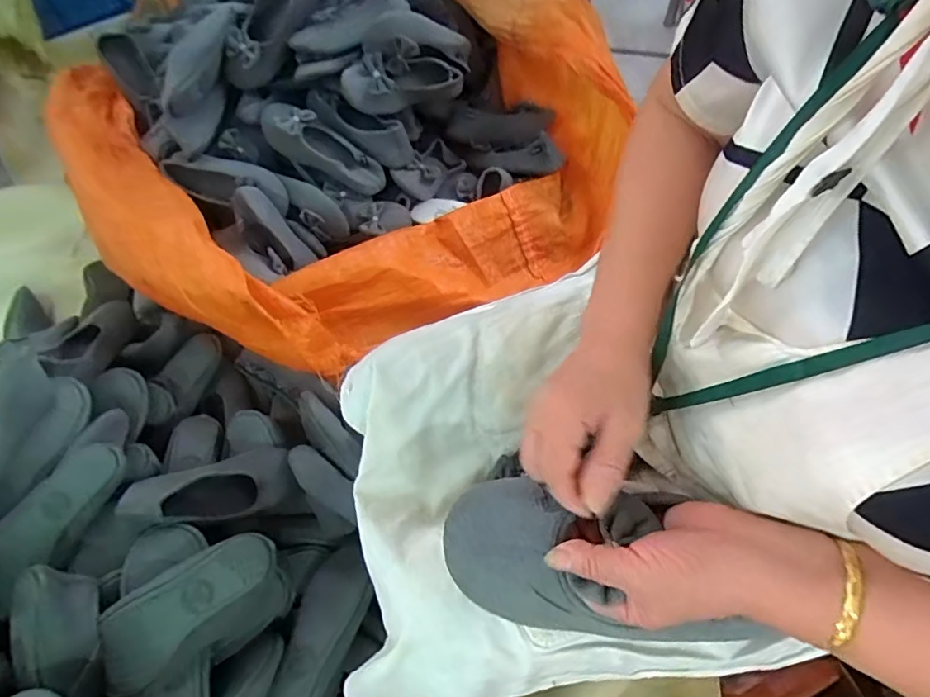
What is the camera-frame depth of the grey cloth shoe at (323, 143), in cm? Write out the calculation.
Edge pixels: (264, 107), (378, 192)
Physical size parallel to the image plane ≈ 26.0 cm
Size in the image = √((378 - 264)² + (192 - 107)²) = 142 px
Focal length ≈ 520 px
Depth = focal length · physical size / size in the image = 520 · 26.0 / 142 = 95.2 cm
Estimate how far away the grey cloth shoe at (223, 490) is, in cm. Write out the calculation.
Edge pixels: (115, 508), (298, 486)
Physical size parallel to the image plane ≈ 24.8 cm
Size in the image = √((298 - 115)² + (508 - 486)²) = 184 px
Depth = focal length · physical size / size in the image = 520 · 24.8 / 184 = 70.1 cm
